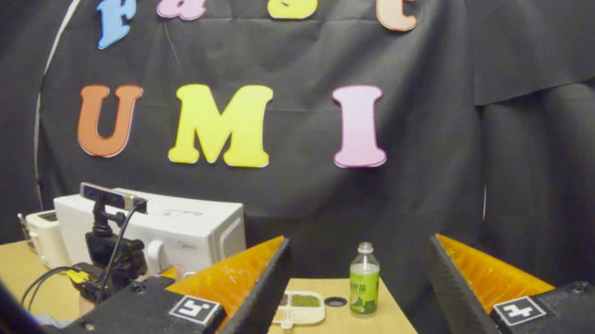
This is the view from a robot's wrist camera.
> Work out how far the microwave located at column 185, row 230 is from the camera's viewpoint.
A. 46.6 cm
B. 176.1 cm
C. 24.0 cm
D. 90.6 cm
A.
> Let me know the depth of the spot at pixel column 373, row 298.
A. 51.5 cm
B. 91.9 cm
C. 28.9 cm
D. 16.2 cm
A.
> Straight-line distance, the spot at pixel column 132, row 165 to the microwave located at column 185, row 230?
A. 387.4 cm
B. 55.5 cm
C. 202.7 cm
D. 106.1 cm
B.
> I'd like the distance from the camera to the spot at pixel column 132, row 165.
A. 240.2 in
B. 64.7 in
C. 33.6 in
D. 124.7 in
C.
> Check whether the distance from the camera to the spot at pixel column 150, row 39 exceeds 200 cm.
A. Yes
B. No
B.
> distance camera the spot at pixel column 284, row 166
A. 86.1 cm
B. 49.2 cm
A.
